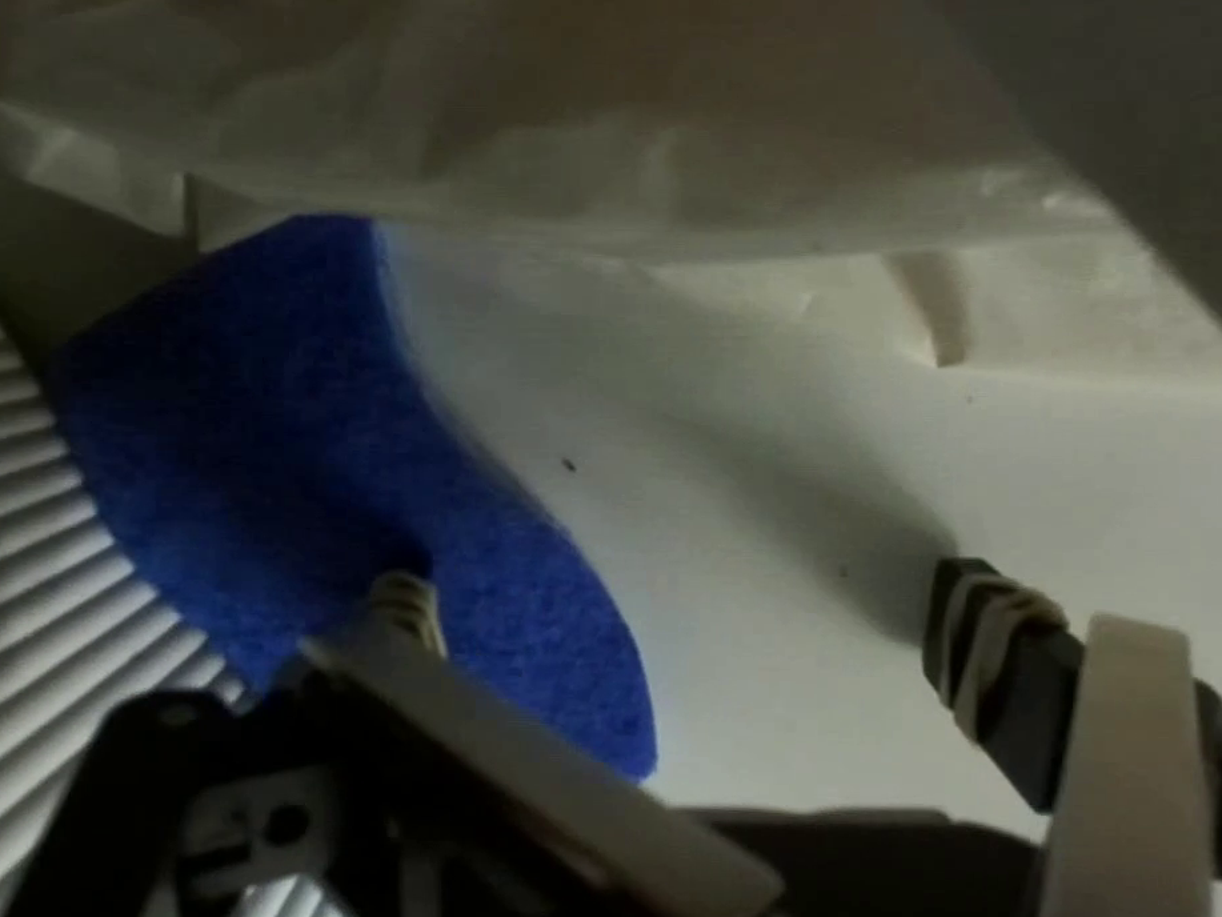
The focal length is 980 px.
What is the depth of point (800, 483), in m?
0.17
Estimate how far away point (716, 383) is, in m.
0.17
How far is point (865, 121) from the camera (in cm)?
13.3
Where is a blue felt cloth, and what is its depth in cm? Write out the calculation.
Position in the image: (287, 481)
Endpoints: (219, 647), (485, 475)
Size in the image = sqrt((485 - 219)^2 + (647 - 475)^2) = 317 px
Physical size ≈ 5.5 cm
Distance from the camera = focal length * physical size / size in the image = 980 * 5.5 / 317 = 17.0 cm
